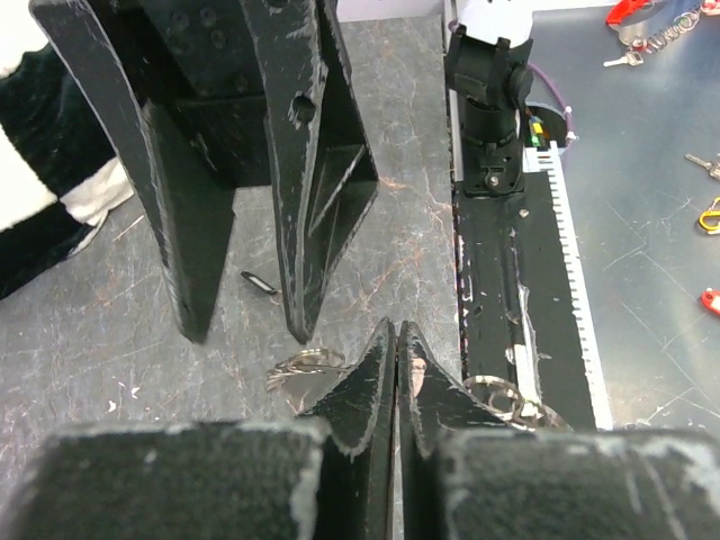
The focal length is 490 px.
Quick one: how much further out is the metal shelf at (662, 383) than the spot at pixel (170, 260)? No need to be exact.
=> Approximately 24 centimetres.
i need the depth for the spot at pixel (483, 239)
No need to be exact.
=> Roughly 53 centimetres.
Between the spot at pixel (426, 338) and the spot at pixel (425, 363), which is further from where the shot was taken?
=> The more distant is the spot at pixel (426, 338).
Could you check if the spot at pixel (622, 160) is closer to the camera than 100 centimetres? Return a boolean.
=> True
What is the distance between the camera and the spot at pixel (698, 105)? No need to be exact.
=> Maybe 58 centimetres.
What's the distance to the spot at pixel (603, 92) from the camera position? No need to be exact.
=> Depth: 61 centimetres.
